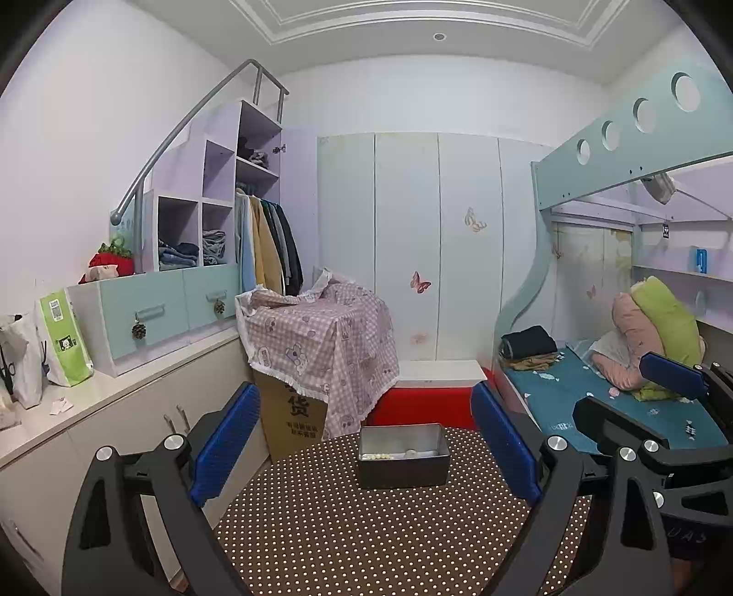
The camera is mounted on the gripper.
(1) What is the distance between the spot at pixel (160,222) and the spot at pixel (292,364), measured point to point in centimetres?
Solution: ~89.2 cm
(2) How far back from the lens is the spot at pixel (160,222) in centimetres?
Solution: ~98.9 cm
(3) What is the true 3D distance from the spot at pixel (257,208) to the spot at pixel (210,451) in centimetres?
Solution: ~146.4 cm
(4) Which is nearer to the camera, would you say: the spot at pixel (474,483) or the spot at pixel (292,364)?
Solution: The spot at pixel (474,483)
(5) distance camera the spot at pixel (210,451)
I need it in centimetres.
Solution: ~7.2 cm
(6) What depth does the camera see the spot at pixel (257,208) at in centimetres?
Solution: ~132.3 cm
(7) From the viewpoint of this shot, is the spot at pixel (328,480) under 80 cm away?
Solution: Yes
